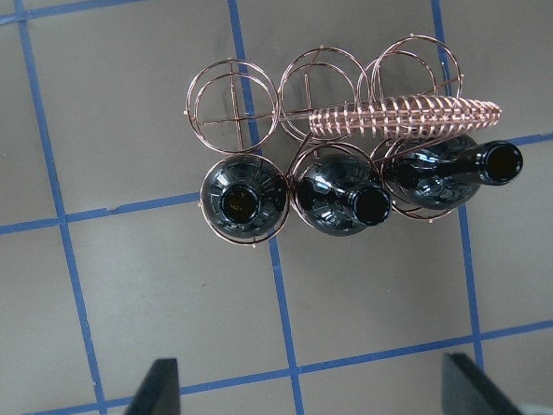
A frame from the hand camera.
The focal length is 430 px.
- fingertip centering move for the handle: right 47 mm; up 95 mm
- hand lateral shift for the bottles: right 36 mm
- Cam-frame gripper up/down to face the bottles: up
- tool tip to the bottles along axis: 157 mm
